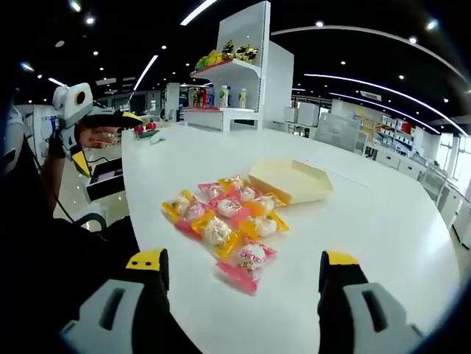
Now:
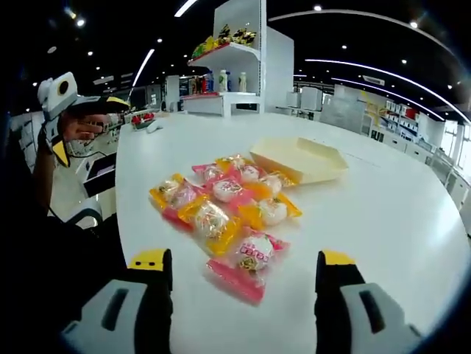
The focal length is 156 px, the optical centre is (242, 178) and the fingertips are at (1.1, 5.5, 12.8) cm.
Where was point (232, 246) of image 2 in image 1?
[234, 251]
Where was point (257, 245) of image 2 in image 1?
[253, 251]
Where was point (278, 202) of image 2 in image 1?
[270, 219]
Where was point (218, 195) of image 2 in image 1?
[223, 212]
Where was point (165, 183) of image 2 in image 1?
[177, 199]
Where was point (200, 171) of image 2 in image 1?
[205, 189]
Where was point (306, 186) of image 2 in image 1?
[295, 205]
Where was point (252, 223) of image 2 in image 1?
[249, 235]
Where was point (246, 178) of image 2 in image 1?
[245, 198]
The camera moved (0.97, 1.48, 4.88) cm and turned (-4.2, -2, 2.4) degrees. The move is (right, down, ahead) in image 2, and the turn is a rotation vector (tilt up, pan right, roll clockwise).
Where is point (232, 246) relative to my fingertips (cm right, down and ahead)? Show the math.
Same point in image 1: (234, 251)
Lens distortion: too large to triangulate
Depth by eye ~ 14.0 cm
Right of the camera ~ -1.0 cm
Down from the camera ~ 6.6 cm
Offset = (right, down, depth) - fingertips = (-1.0, 6.6, 14.0) - (1.1, 5.5, 12.8) = (-2.1, 1.1, 1.2) cm
Between the fingers? maybe
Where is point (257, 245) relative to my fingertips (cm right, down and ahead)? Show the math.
Same point in image 1: (253, 251)
Lens distortion: small
Corrected for the turn = (253, 251) rotated by (4.2, 2, -2.4) degrees = (261, 237)
Shift in y = 237 - 245 = -8 px, too small to triangulate
Depth by eye ~ 12.5 cm
Right of the camera ~ 1.3 cm
Down from the camera ~ 5.8 cm
Offset = (right, down, depth) - fingertips = (1.3, 5.8, 12.5) - (1.1, 5.5, 12.8) = (0.2, 0.3, -0.3) cm
Between the fingers? yes
